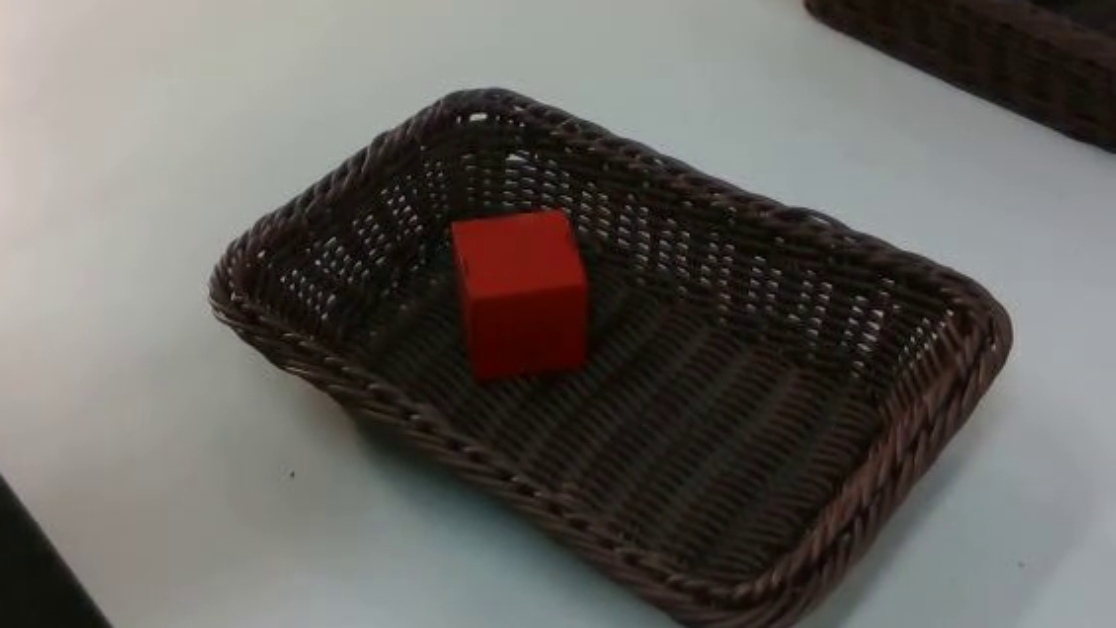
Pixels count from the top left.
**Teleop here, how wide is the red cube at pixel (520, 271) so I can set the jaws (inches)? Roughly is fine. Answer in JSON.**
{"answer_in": 2}

